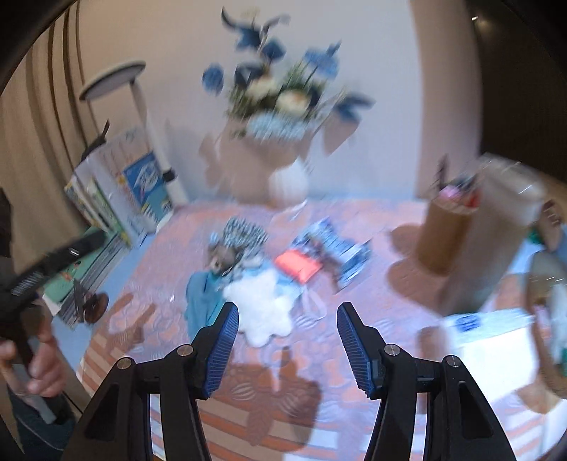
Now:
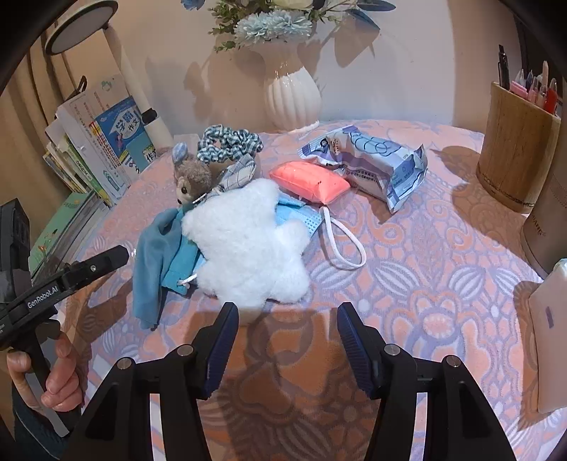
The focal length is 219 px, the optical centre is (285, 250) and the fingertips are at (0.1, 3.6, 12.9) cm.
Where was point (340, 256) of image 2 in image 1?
[310, 312]
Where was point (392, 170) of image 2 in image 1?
[343, 264]
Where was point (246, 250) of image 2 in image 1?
[262, 310]
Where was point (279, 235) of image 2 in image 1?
[277, 302]
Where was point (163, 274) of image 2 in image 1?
[207, 319]
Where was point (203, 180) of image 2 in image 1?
[231, 260]
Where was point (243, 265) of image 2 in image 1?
[260, 317]
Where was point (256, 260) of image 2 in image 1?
[267, 315]
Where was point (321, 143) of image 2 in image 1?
[305, 236]
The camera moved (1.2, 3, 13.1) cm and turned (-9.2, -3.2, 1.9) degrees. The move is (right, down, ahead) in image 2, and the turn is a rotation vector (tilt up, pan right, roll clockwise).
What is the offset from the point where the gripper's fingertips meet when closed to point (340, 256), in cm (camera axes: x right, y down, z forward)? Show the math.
In image 1: (310, 312)
Lens distortion: too large to triangulate
Depth by eye ≈ 14.9 cm
Right of the camera = (x − centre x) × depth / focal length = (340 − 285) × 14.9 / 219 = 3.7 cm
Down from the camera = (y − centre y) × depth / focal length = (256 − 250) × 14.9 / 219 = 0.4 cm
From the fingertips = (right, down, depth) − fingertips = (3.7, 0.4, 14.9) − (0.1, 3.6, 12.9) = (3.6, -3.2, 2.0) cm
Is that point where the fingertips would close? no
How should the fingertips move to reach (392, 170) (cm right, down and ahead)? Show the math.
In image 1: (343, 264)
Lens distortion: too large to triangulate
Depth by eye ≈ 14.2 cm
Right of the camera ≈ 8.0 cm
Down from the camera ≈ -6.0 cm
From the fingertips = (right, down, depth) − fingertips = (8.0, -6.0, 14.2) − (0.1, 3.6, 12.9) = (7.9, -9.6, 1.3) cm
Is that point where the fingertips would close? no
